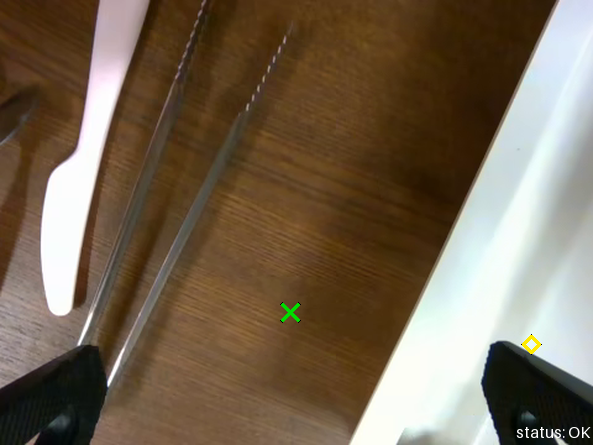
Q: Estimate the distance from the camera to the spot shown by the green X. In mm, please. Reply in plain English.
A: I'd estimate 205 mm.
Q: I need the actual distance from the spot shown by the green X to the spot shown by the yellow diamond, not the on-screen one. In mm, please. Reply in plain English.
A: Straight line: 125 mm.
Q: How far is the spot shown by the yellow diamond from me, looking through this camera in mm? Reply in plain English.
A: 204 mm, roughly.
